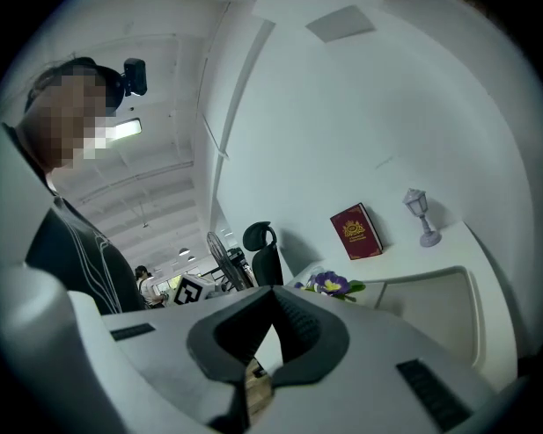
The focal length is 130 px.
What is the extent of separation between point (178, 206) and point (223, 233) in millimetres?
1745

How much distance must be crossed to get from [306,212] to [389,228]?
1.387 ft

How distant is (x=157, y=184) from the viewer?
274.0cm

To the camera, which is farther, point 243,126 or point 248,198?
point 248,198

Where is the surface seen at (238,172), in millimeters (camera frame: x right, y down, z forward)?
(-329, -435, 1245)

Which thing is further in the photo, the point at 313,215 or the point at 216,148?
the point at 216,148

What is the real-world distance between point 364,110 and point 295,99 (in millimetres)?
357

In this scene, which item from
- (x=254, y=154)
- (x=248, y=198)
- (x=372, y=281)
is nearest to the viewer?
(x=372, y=281)

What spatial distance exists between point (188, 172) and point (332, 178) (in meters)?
3.619

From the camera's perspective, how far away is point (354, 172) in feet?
1.533

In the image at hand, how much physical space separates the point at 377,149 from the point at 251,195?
3.256 feet

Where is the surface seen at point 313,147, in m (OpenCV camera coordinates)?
(0.198, -0.331, 0.567)

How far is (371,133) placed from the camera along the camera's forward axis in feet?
1.173

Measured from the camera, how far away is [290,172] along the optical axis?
2.408 feet

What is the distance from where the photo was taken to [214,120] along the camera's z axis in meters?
1.196

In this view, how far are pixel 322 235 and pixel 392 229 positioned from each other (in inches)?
14.01

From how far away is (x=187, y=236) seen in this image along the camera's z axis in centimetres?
487.0

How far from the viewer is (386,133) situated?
319 millimetres

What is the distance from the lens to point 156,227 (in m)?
3.608

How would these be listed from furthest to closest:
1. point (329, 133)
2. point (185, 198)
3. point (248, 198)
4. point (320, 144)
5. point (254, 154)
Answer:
point (185, 198), point (248, 198), point (254, 154), point (320, 144), point (329, 133)

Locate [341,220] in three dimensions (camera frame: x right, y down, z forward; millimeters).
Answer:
(298, 14, 522)

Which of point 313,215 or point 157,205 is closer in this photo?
point 313,215

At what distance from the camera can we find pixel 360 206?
0.443 m
